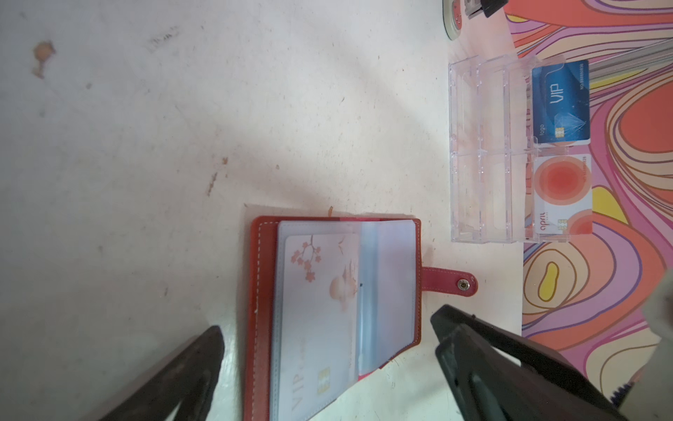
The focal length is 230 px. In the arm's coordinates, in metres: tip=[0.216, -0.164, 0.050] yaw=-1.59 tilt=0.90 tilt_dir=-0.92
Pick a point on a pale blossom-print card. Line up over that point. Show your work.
Pale blossom-print card: at (321, 284)
Going straight down, the gripper lands at: (295, 321)
Error right in the image: about 0.016 m
Error up in the image: about 0.014 m
Image right, in the arm's axes = (cos(yaw), sin(yaw)) = (cos(-1.59), sin(-1.59)) = (-0.019, -1.000)
Image up, in the arm's axes = (-sin(yaw), cos(yaw)) = (1.000, -0.019)
Move = error right * image right + error up * image up = 0.016 * (-0.019, -1.000) + 0.014 * (1.000, -0.019) = (0.014, -0.016) m
Target = tip + move = (0.216, -0.164) + (0.014, -0.016) = (0.230, -0.180) m
Length of the move = sqrt(0.014^2 + (-0.016)^2) = 0.021 m
Lined up before moving (within 0.02 m)? 0.021 >= 0.02, so no
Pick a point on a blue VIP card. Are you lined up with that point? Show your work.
Blue VIP card: at (562, 123)
Going straight down, the gripper lands at: (295, 321)
Error right in the image: about 0.300 m
Error up in the image: about 0.147 m
Image right, in the arm's axes = (cos(yaw), sin(yaw)) = (cos(-1.59), sin(-1.59)) = (-0.019, -1.000)
Image up, in the arm's axes = (-sin(yaw), cos(yaw)) = (1.000, -0.019)
Move = error right * image right + error up * image up = 0.300 * (-0.019, -1.000) + 0.147 * (1.000, -0.019) = (0.141, -0.303) m
Target = tip + move = (0.216, -0.164) + (0.141, -0.303) = (0.357, -0.467) m
Length of the move = sqrt(0.141^2 + (-0.303)^2) = 0.334 m
Lined up (within 0.02 m)? 0.334 >= 0.02, so no
